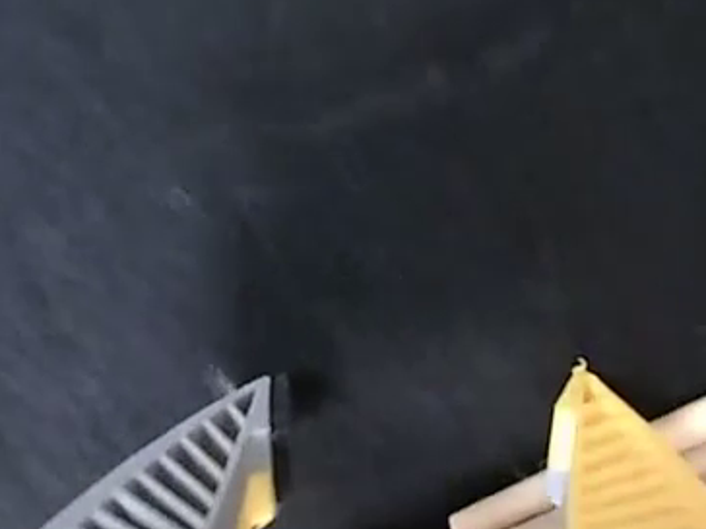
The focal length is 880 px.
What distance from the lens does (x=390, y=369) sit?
0.120m

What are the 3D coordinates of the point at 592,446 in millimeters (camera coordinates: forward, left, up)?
(107, -29, -22)

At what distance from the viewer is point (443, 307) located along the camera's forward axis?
0.382 feet

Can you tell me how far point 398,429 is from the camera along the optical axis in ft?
0.405

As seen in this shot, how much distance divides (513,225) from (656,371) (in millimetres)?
29

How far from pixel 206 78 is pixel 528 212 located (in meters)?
0.043

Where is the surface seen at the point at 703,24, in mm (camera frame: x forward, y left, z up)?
(103, -40, 28)

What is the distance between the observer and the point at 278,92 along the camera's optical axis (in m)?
0.107

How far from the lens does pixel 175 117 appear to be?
0.356 feet

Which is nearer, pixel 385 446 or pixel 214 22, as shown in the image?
pixel 214 22

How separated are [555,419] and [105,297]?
2.46 inches

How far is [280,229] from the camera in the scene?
0.372 feet

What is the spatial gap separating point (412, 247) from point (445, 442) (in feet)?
0.098

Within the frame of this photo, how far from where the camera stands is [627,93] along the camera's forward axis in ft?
0.349

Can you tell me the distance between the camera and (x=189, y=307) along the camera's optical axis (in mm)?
117

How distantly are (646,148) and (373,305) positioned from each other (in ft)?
0.129

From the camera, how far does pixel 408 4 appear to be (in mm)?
103

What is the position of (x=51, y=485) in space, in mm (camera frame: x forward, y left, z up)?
(128, 44, -32)

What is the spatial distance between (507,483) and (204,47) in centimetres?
7.3
